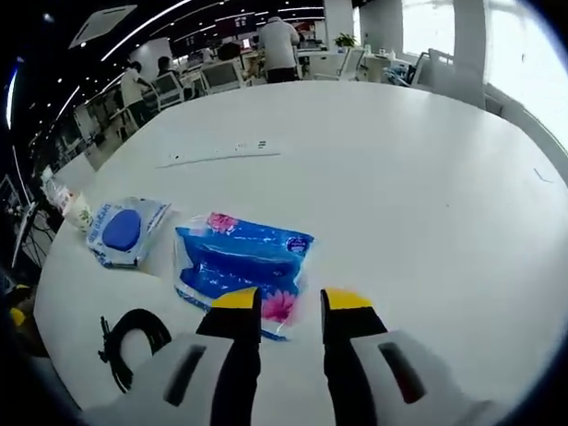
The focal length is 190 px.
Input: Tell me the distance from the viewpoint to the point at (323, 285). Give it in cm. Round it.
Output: 17 cm
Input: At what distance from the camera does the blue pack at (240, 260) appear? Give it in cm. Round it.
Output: 16 cm
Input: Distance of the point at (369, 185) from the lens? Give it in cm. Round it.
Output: 24 cm
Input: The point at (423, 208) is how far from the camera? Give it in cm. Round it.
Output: 20 cm
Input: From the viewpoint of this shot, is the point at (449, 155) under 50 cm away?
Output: yes
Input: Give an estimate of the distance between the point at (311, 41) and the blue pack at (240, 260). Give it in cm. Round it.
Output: 548 cm
